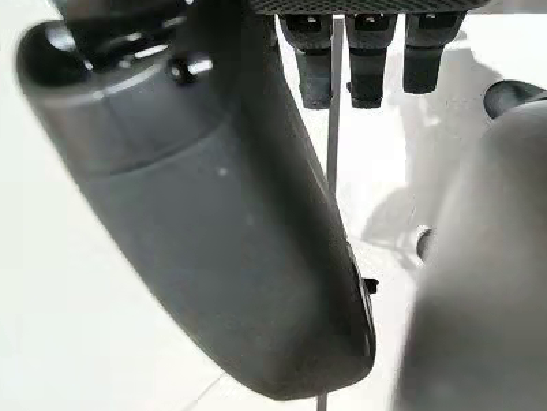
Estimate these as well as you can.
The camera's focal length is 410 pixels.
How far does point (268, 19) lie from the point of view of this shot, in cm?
8.1
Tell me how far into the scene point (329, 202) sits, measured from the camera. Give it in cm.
7.4
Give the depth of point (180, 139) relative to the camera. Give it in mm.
51
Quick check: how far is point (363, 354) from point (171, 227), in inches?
2.0
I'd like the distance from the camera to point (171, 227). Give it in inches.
2.3
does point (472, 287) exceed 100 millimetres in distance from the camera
no
